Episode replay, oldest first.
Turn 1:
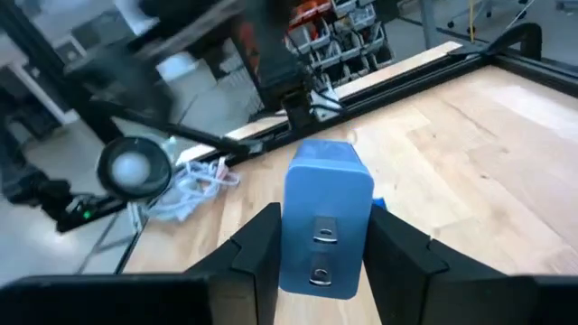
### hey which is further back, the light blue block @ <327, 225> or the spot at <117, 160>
the spot at <117, 160>

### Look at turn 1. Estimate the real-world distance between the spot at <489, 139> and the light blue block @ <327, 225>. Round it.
16 inches

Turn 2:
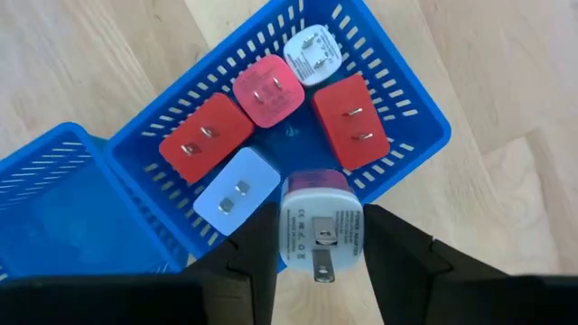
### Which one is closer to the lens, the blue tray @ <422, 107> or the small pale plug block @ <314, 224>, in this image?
the small pale plug block

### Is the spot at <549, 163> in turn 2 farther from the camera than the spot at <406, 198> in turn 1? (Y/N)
N

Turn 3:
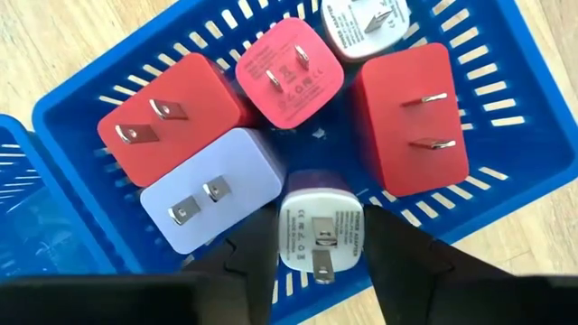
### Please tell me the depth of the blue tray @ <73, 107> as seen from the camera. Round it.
4 inches

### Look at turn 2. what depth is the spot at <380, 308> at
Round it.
3 inches

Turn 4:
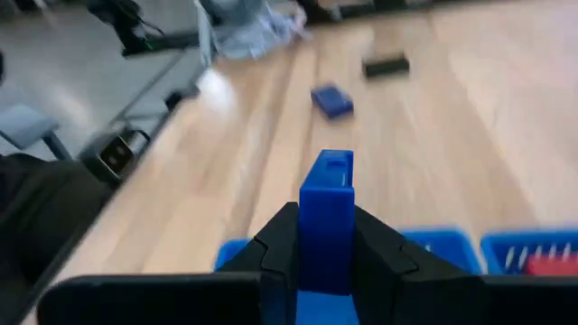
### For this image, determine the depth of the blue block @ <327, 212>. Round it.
3 inches

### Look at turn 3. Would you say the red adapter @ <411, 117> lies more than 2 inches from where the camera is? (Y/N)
Y

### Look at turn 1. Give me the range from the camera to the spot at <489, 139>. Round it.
15 inches

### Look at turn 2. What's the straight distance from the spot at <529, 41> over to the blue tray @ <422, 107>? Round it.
5 inches

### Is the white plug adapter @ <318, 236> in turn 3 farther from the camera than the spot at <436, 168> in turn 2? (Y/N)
N

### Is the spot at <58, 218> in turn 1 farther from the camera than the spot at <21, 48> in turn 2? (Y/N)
Y

